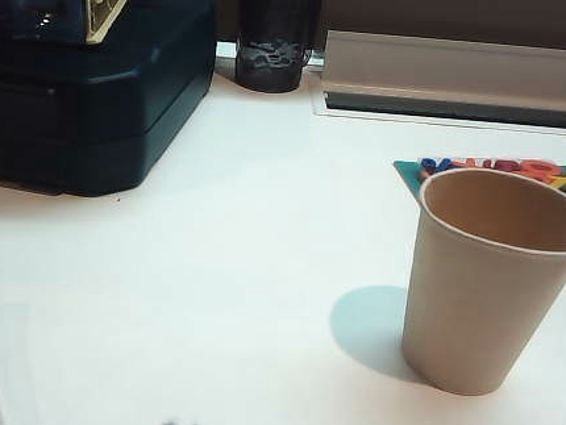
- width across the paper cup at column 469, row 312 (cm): 6.4
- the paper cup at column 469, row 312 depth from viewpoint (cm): 26.7
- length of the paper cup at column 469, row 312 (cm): 10.9
